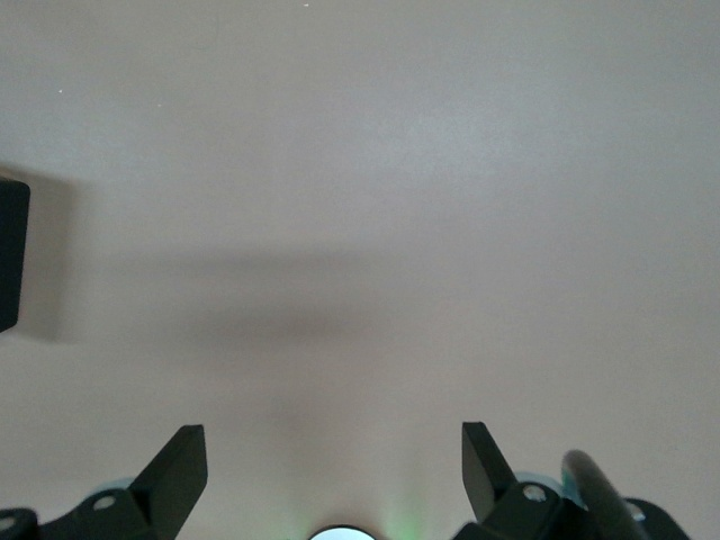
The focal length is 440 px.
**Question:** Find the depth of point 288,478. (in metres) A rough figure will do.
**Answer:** 0.71 m.

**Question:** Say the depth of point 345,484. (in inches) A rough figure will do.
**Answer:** 28 in.

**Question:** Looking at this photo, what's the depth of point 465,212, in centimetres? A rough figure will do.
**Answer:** 62 cm.

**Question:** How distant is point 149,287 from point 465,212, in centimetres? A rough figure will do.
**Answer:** 48 cm.

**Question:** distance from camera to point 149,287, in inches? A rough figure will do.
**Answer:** 26 in.

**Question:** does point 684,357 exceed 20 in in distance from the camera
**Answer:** Yes.

